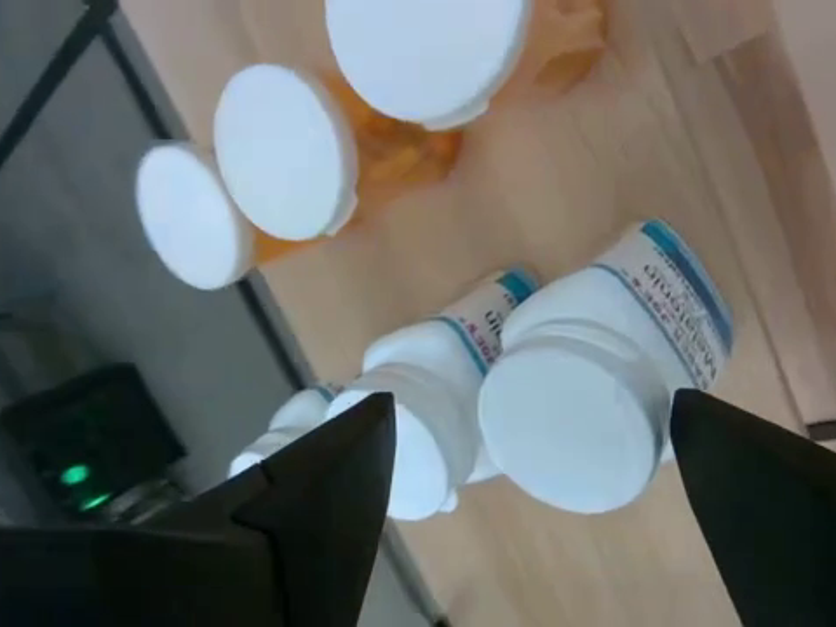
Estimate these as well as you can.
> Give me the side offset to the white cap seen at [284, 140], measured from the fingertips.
6.1 cm to the left
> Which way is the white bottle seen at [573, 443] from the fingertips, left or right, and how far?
1.0 cm to the right
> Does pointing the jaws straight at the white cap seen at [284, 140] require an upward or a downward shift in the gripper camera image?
up
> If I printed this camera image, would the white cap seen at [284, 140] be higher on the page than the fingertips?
yes
